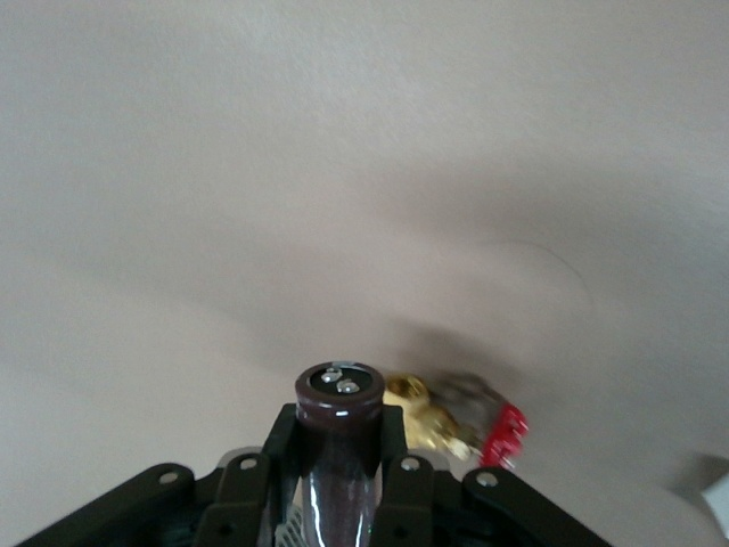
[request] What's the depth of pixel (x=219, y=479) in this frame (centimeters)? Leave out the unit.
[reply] 11.8
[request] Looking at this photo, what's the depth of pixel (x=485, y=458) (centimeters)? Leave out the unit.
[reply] 19.4
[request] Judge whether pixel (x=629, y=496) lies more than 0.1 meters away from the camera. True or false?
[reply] true
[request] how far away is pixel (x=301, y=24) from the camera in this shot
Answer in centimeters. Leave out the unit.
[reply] 20.3
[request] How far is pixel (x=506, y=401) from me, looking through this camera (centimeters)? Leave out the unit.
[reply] 23.2
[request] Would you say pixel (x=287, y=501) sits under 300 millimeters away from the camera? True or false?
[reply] true
